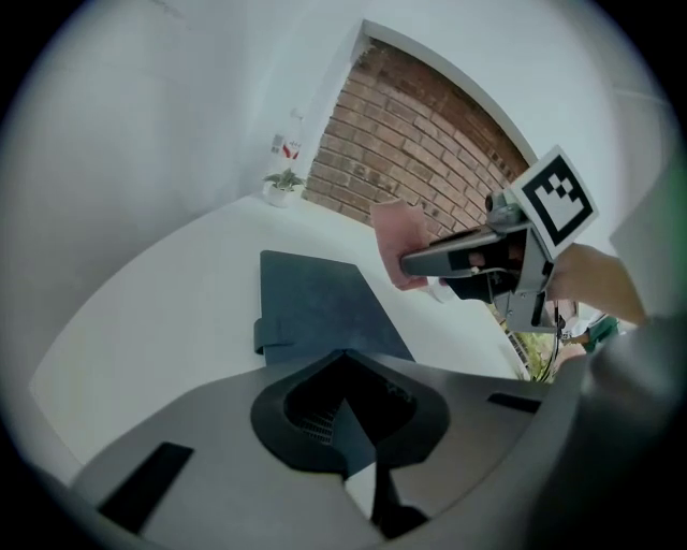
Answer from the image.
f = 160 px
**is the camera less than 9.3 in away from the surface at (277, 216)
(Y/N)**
N

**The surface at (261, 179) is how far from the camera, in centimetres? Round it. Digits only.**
44

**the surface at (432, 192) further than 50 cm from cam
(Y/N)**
Y

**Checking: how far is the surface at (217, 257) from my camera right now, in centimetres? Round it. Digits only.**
16

